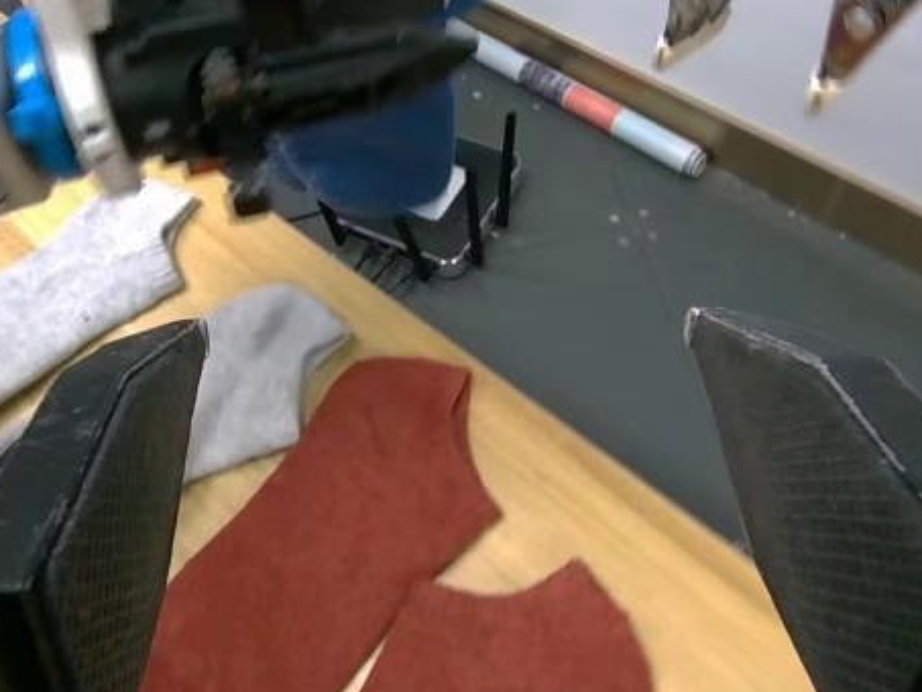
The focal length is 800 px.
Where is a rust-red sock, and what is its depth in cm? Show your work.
Location: (283, 605)
Edge pixels: (247, 507), (386, 632)
Span in pixels = √((386 - 247)² + (632 - 507)²) = 187 px
Actual span ≈ 7.8 cm
Depth = focal length · actual span / span in pixels = 800 · 7.8 / 187 = 33.4 cm
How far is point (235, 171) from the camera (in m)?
0.268
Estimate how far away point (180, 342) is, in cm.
9.5
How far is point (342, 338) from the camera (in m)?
0.379
